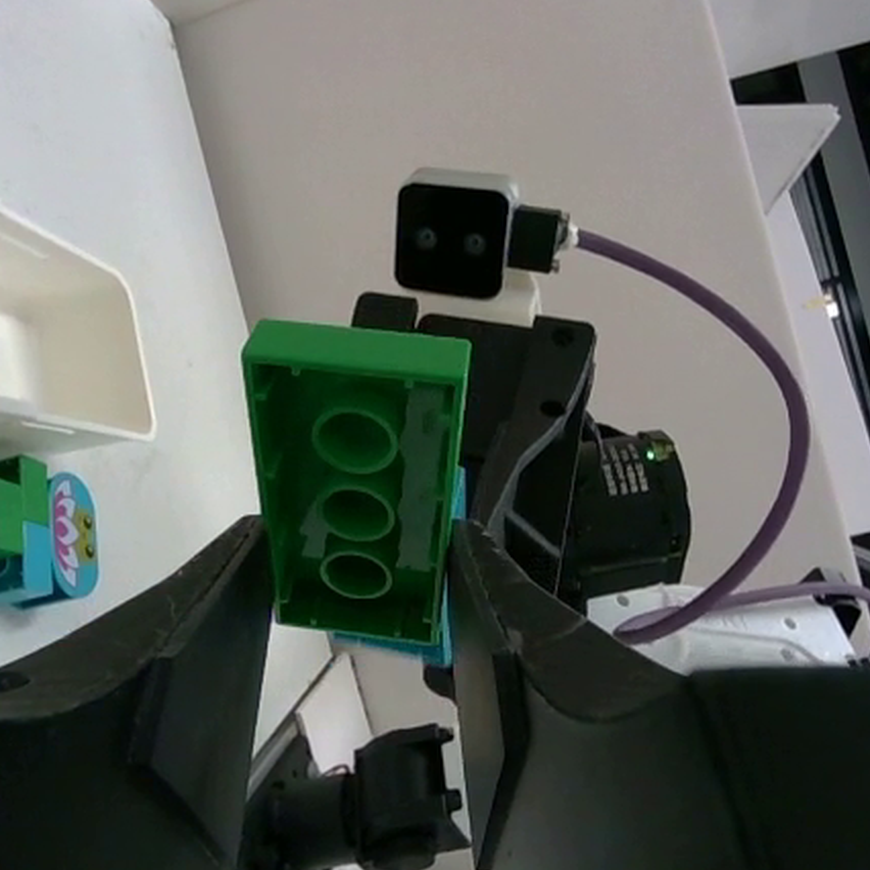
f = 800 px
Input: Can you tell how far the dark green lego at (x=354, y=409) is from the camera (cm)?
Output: 11.8 centimetres
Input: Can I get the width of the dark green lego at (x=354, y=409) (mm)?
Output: 31 millimetres
